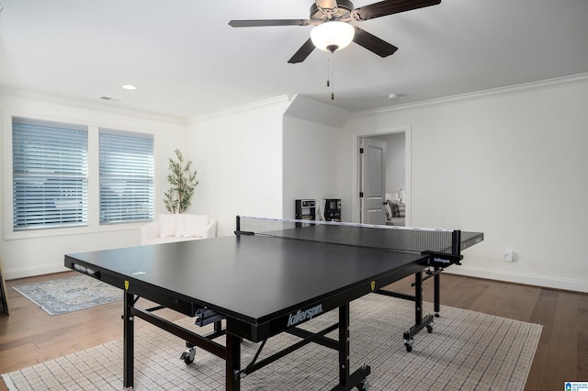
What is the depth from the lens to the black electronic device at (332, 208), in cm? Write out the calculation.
Edges: (332, 198), (332, 221)
Physical span across the line of sight ≈ 37.0 cm
Span in the image = 221 − 198 = 23 px
Focal length ≈ 340 px
Distance from the camera = focal length × physical span / span in the image = 340 × 37.0 / 23 = 547.0 cm
